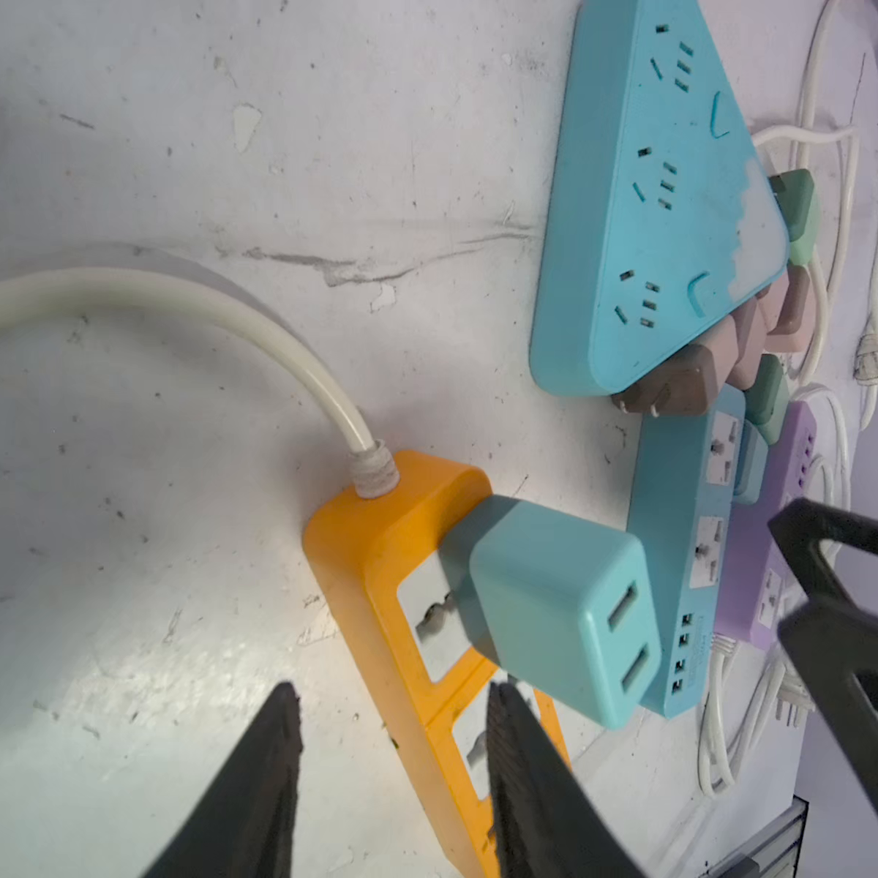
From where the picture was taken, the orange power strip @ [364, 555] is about 4.8 inches away.
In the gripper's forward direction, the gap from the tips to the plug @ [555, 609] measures 0.6 inches.
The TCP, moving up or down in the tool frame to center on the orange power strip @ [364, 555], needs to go 0.3 inches up.
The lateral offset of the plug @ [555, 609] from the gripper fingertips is 1.3 inches right.
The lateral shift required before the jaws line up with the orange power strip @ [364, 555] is 0.3 inches left.
